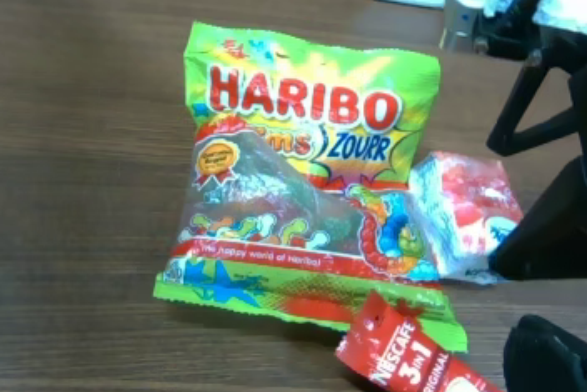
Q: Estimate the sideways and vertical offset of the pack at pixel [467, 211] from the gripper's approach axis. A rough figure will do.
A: Go 12 cm right and 7 cm down.
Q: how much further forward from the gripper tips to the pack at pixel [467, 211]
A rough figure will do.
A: Close to 16 cm.
